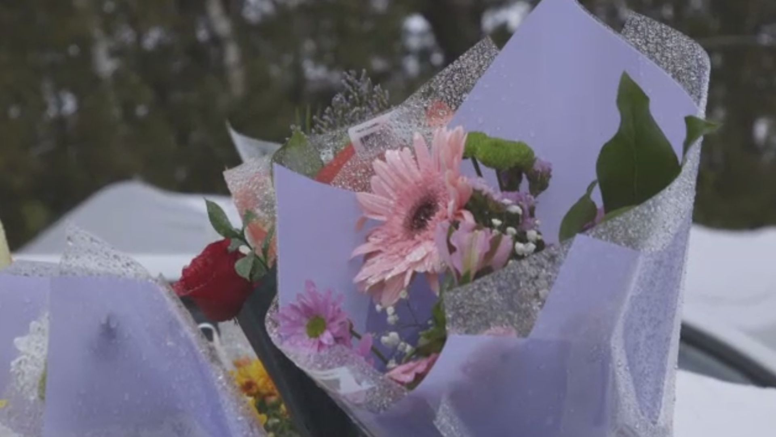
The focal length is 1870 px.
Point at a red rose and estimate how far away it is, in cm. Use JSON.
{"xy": [215, 282], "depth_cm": 113.3}
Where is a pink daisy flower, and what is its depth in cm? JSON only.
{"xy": [410, 213], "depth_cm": 105.7}
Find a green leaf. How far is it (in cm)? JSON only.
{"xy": [635, 154], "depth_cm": 104.3}
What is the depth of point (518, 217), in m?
1.044
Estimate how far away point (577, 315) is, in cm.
97.8
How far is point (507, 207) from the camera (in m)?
1.041
